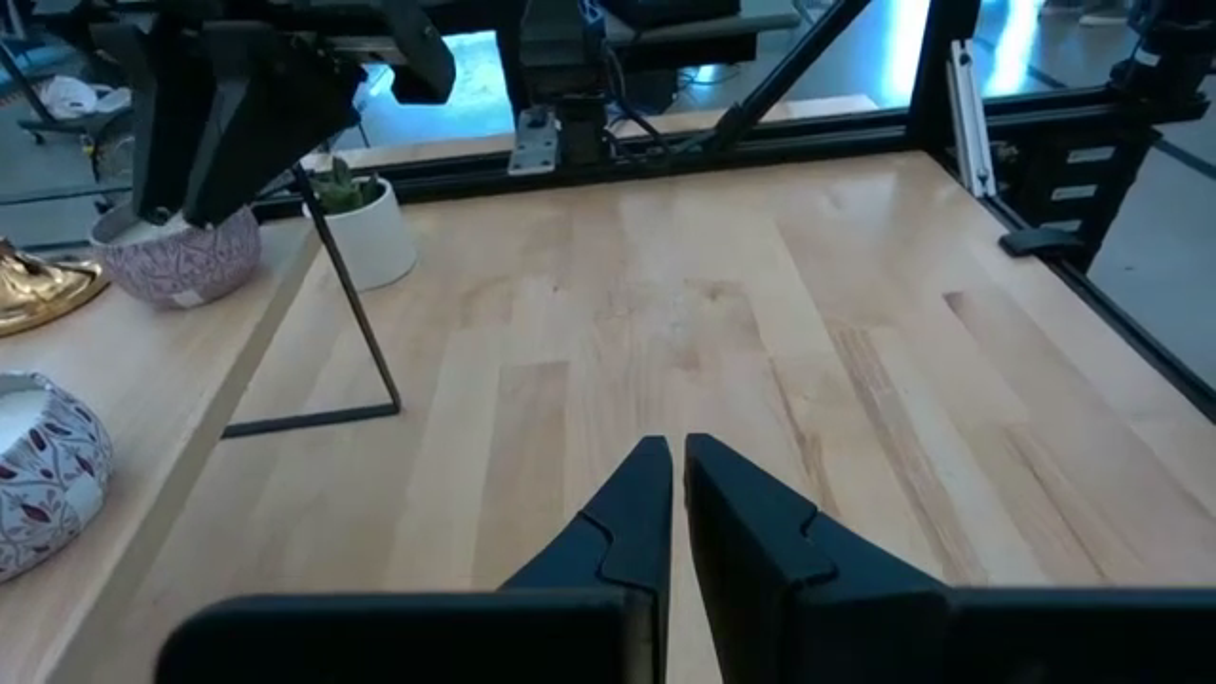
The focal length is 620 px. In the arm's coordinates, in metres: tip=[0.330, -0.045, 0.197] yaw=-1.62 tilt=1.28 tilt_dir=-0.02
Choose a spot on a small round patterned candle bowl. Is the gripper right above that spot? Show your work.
Small round patterned candle bowl: pixel (57, 453)
Going straight down, the gripper lands: below the image
Offset right in the image ≈ -0.167 m
Offset up in the image ≈ 0.040 m
Image right, in the arm's axes = (cos(yaw), sin(yaw)) = (cos(-1.62), sin(-1.62)) = (-0.049, -0.999)
Image up, in the arm's axes = (-sin(yaw), cos(yaw)) = (0.999, -0.049)
Move = offset right · image right + offset up · image up = -0.167 · (-0.049, -0.999) + 0.040 · (0.999, -0.049) = (0.048, 0.165) m
Target = tip + move = (0.330, -0.045) + (0.048, 0.165) = (0.378, 0.120) m
Distance to move = √(0.048² + 0.165²) = 0.172 m
Lined up (within 0.02 m)? 0.172 ≥ 0.02, so no
